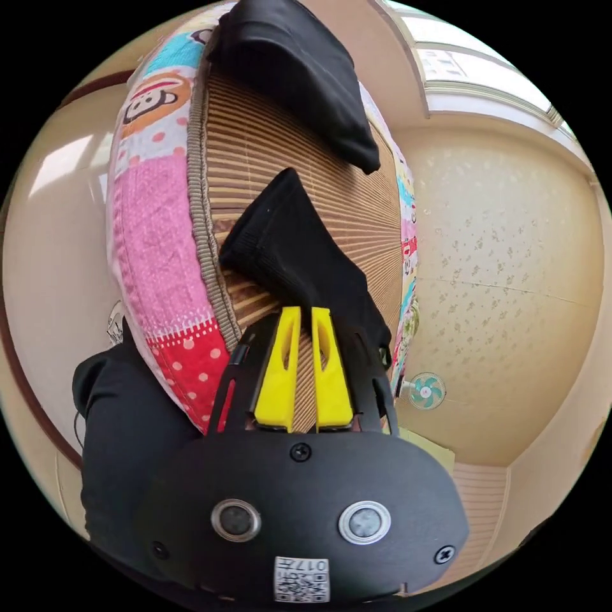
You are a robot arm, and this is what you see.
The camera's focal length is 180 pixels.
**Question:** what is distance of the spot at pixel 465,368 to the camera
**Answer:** 1458 mm.

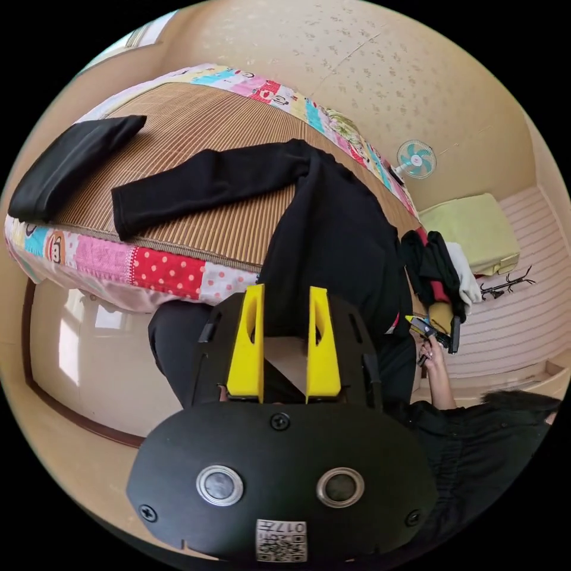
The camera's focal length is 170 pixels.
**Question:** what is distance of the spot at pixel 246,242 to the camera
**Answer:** 287 mm.

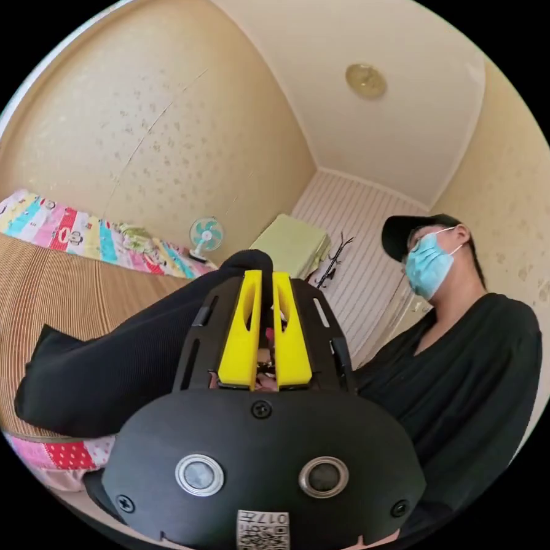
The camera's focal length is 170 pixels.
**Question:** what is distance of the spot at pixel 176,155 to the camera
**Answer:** 1381 mm.

